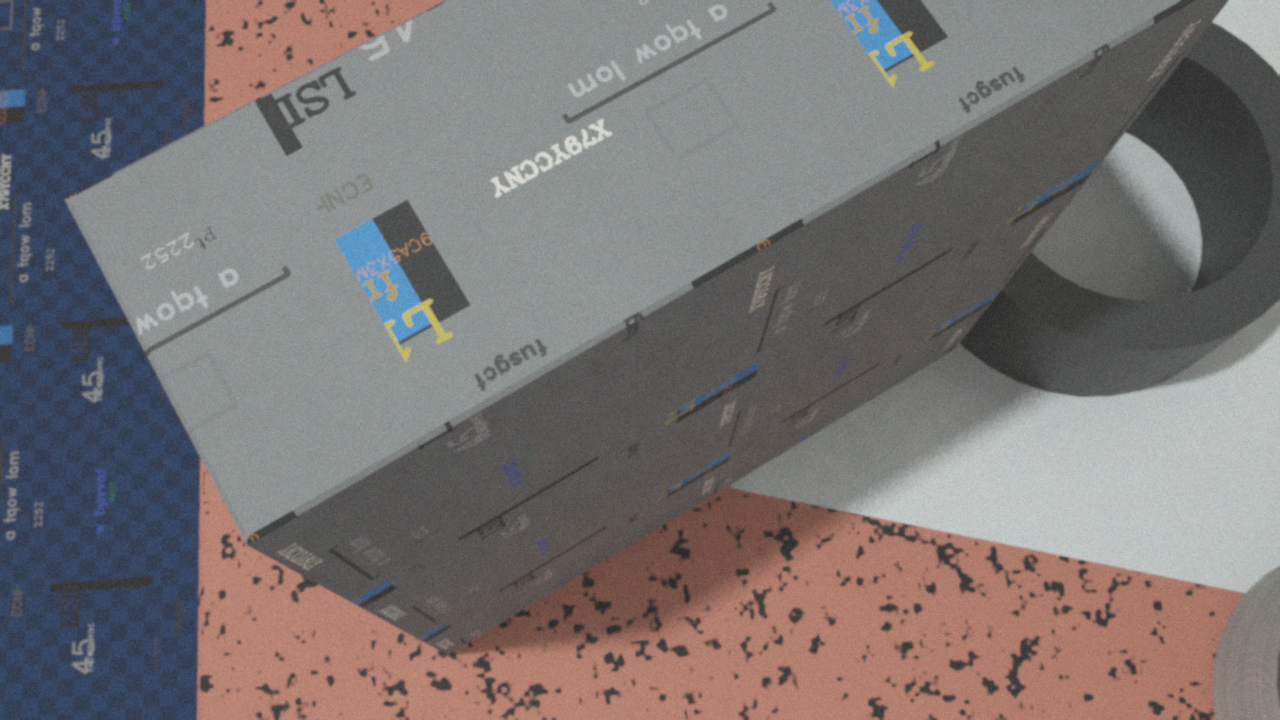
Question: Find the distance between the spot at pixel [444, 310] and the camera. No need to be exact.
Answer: About 19 centimetres.

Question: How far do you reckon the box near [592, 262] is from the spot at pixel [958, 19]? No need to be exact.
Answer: About 7 centimetres.

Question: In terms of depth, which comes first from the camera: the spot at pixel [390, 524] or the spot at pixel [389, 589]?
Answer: The spot at pixel [390, 524].

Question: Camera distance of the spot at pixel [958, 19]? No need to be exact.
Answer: About 20 centimetres.

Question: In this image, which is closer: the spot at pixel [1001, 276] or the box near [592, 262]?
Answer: The box near [592, 262].

